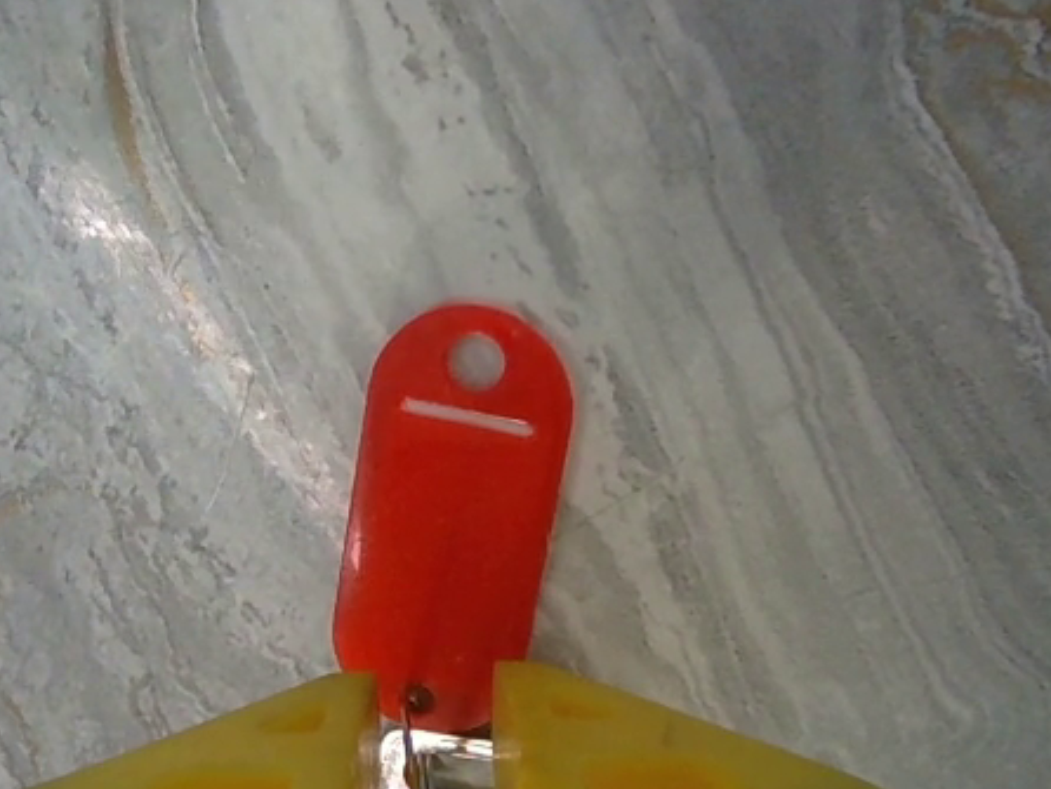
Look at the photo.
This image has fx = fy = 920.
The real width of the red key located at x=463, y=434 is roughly 2.2 cm.
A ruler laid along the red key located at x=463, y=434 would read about 4.9 cm.
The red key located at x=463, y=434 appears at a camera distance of 9.8 cm.
